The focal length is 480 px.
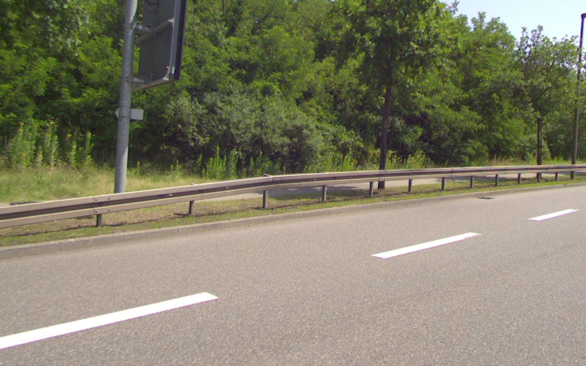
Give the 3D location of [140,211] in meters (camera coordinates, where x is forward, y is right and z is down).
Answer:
(9.68, -3.10, 0.55)

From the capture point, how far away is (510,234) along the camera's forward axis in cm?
891

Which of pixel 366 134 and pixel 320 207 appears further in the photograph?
pixel 366 134

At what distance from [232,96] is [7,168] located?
26.6ft

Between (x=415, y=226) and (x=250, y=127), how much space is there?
9496mm

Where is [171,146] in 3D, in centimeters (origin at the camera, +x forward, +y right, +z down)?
(1979, -511, -148)

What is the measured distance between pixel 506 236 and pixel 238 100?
1221 cm

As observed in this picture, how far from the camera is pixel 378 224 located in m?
9.82

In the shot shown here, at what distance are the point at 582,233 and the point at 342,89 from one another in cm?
1779

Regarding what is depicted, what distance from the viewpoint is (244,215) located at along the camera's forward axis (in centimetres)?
979

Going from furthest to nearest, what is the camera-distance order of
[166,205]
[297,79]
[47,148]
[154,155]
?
[297,79], [154,155], [47,148], [166,205]

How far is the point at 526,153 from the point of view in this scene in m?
37.6

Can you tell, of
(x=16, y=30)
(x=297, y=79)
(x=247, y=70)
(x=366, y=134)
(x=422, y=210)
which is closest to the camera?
(x=16, y=30)

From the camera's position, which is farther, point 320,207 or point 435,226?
point 320,207

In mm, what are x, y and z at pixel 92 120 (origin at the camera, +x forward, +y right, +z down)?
(16639, -7096, -2141)

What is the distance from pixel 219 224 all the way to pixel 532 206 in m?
8.99

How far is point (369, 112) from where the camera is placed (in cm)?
2427

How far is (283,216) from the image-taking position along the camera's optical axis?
33.6 feet

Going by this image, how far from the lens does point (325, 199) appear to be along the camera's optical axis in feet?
40.9

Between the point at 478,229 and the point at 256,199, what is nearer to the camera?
the point at 478,229

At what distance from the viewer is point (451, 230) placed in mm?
9204

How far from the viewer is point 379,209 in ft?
39.4

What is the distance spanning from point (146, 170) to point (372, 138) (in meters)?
11.5
